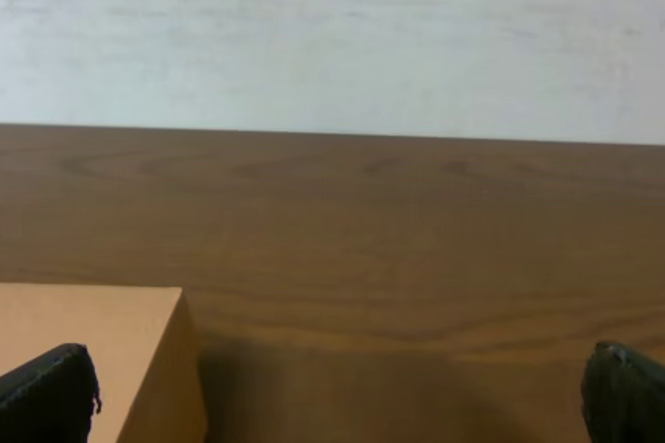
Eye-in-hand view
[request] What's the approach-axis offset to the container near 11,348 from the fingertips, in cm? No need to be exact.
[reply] 8 cm.
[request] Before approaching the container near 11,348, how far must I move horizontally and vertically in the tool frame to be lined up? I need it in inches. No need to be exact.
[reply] Left 5 in and down 3 in.
